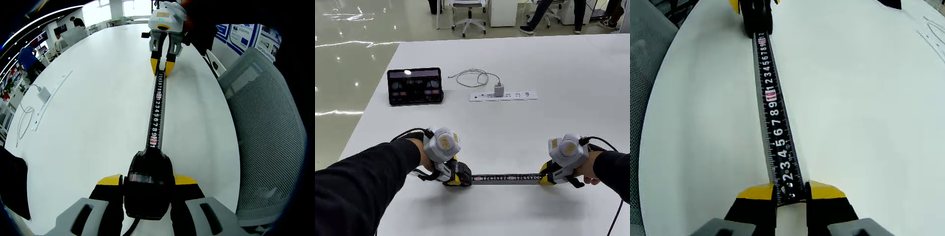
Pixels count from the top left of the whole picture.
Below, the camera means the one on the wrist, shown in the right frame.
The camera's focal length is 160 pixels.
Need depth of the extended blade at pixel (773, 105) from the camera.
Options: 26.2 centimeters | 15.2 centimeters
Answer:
15.2 centimeters
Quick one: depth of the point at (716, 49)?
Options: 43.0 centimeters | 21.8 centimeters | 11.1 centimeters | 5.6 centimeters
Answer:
21.8 centimeters
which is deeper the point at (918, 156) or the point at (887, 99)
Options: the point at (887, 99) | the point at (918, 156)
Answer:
the point at (887, 99)
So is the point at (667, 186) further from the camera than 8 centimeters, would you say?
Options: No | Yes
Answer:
Yes
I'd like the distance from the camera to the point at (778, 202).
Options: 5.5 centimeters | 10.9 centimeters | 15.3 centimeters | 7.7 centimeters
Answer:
10.9 centimeters
